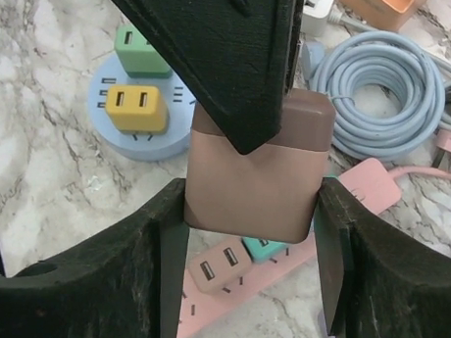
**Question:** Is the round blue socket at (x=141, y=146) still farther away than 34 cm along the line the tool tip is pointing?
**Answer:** No

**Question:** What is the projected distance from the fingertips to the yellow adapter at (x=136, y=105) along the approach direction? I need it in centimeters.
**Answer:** 14.3 cm forward.

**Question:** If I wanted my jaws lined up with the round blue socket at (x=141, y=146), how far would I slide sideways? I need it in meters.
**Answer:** Close to 0.104 m to the left.

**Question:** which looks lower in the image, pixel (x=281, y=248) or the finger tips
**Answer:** In the image, pixel (x=281, y=248) appears lower than the finger tips.

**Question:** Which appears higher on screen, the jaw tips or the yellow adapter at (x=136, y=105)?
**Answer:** In the frame, the yellow adapter at (x=136, y=105) appears higher than the jaw tips.

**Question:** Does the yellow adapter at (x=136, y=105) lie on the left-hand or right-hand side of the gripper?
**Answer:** From what I can see, left.

